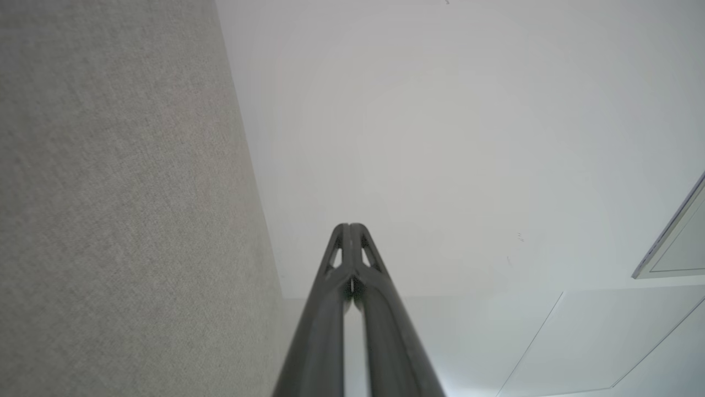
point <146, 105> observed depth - 191 millimetres
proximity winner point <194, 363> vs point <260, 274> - Point <194, 363>
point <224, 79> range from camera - 326 millimetres
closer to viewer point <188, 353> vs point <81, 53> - Point <81, 53>
